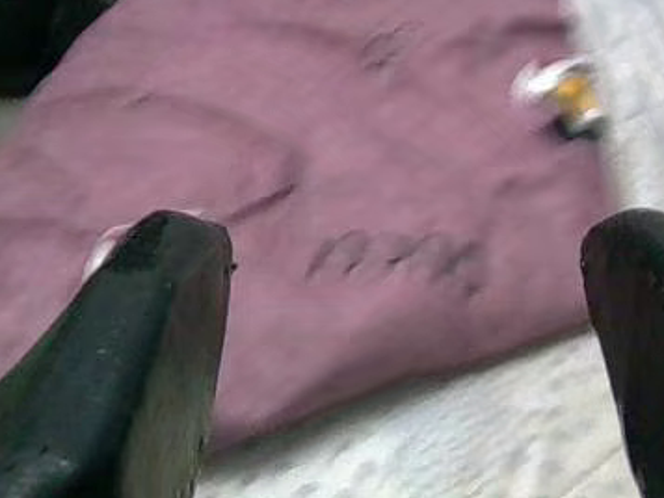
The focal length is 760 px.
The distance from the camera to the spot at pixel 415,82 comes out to fifty-eight centimetres.
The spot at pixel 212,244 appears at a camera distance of nine centimetres.
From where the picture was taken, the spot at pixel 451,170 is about forty-nine centimetres away.
